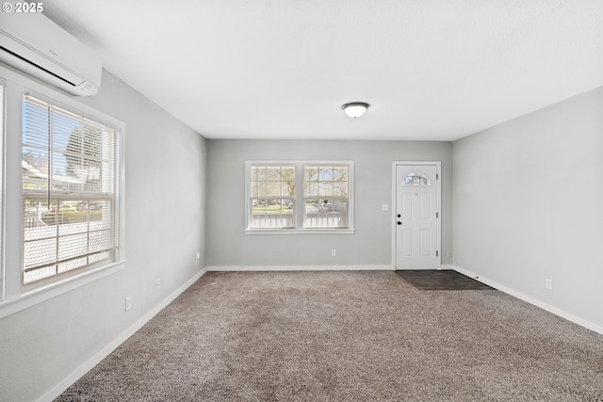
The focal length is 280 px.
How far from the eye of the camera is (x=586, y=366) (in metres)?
2.26

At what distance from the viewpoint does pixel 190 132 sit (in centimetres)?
439

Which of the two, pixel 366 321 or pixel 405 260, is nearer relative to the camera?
pixel 366 321

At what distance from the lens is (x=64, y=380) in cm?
197

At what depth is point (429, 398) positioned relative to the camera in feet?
6.26

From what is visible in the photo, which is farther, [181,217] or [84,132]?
[181,217]

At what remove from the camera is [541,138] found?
3.48 metres

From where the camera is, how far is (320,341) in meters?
2.66

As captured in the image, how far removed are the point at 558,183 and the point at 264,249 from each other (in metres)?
4.34

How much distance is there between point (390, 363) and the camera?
2303mm

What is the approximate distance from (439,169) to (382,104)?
8.83ft

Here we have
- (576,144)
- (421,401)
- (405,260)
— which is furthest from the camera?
(405,260)

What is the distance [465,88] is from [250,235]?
13.1ft

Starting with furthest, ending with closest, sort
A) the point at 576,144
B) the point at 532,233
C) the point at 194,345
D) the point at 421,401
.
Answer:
1. the point at 532,233
2. the point at 576,144
3. the point at 194,345
4. the point at 421,401

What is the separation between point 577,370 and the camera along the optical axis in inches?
87.4

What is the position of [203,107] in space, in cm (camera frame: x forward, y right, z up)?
(346, -121, 115)

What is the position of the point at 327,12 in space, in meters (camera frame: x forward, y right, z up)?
(1.69, 0.16, 1.13)

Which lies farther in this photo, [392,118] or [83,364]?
[392,118]

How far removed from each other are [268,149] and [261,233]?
5.16ft

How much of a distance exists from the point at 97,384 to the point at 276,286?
8.31 feet

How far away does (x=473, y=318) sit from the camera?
10.4 feet

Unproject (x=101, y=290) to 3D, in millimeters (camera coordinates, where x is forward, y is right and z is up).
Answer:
(2365, -1683, -753)

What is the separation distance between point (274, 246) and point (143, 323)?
2.62m
